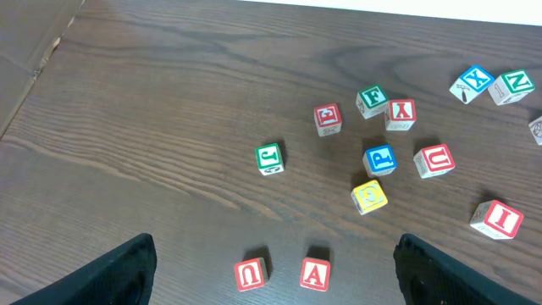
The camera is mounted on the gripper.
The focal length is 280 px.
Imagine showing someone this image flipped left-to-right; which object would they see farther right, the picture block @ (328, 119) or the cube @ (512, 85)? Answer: the picture block
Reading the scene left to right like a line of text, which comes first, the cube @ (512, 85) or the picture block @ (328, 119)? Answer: the picture block
